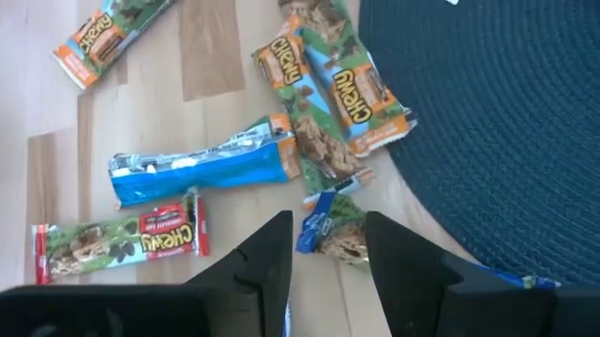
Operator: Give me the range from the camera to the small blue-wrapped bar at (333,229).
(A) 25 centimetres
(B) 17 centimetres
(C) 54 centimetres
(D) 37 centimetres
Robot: B
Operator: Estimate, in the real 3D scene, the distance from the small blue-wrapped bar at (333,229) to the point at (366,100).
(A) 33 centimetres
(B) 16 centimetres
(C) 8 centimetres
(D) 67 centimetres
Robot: C
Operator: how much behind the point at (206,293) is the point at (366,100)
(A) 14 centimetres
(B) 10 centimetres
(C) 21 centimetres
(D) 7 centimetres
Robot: A
